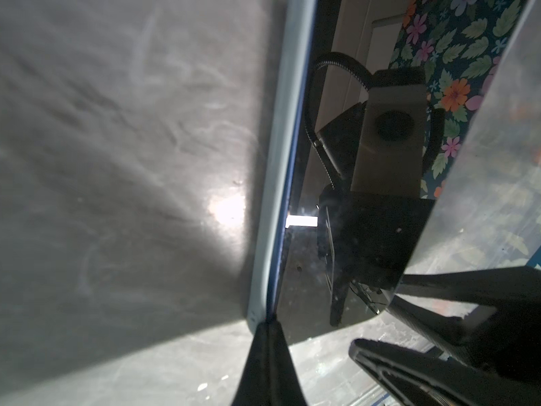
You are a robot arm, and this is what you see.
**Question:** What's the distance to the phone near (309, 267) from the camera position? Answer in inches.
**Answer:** Maybe 3.3 inches.

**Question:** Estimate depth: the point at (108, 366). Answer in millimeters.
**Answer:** Maybe 64 millimeters.

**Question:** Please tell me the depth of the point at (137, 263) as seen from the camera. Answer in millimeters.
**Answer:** It's about 53 millimeters away.

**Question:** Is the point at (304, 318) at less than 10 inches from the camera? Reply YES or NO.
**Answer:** YES

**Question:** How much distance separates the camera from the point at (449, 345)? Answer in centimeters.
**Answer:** Estimated at 12.4 centimeters.

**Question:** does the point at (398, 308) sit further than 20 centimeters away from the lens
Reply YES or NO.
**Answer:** NO

